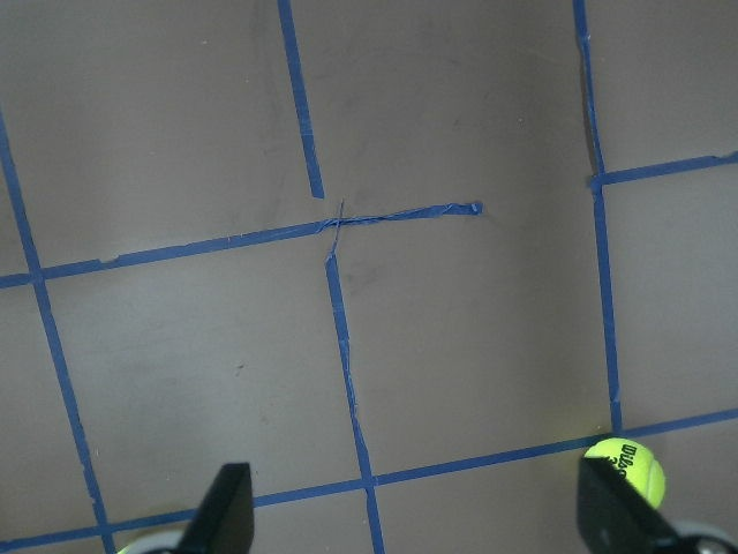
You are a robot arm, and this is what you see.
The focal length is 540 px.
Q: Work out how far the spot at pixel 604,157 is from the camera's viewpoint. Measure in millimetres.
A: 456
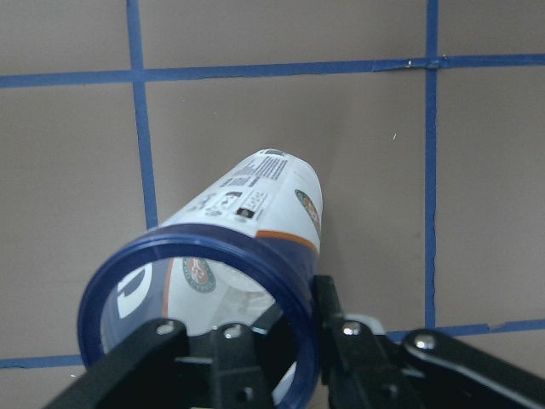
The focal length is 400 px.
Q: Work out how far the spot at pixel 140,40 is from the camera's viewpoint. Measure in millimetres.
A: 318
